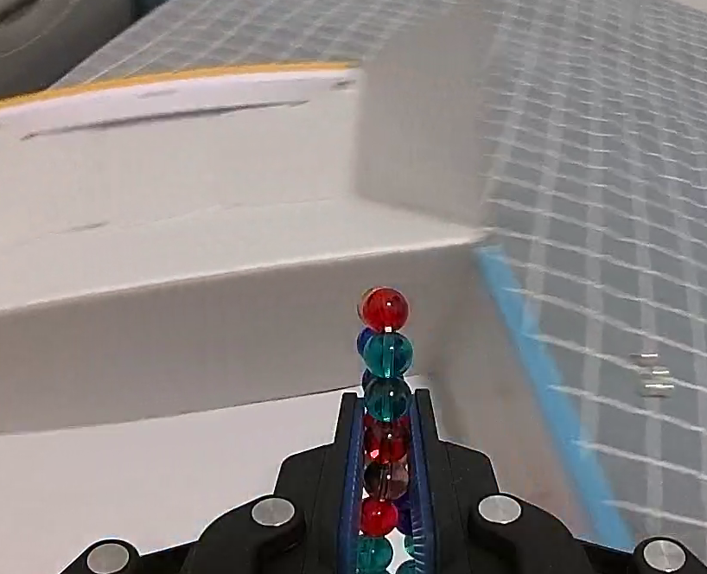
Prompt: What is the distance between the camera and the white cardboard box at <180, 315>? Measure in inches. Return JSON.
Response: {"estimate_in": 9.0}

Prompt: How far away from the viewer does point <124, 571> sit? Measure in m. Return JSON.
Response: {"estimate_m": 0.061}

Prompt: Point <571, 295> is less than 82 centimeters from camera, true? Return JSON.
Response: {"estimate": true}

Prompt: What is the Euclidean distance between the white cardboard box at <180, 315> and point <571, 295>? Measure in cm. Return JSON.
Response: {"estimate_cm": 29.2}

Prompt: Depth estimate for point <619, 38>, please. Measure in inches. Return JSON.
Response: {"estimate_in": 29.2}

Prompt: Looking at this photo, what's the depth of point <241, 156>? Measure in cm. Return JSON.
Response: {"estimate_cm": 42.5}

